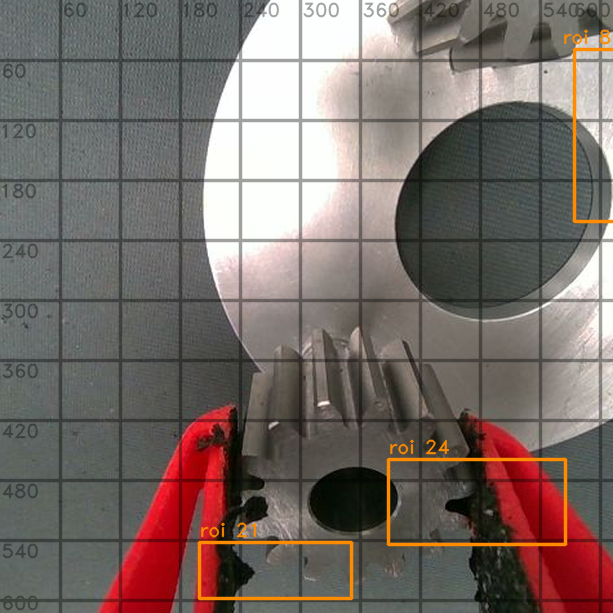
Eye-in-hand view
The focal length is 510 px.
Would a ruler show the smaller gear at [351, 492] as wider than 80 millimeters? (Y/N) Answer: N
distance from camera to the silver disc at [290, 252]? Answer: Maybe 117 millimeters.
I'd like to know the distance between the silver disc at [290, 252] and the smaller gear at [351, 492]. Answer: I get 55 millimeters.
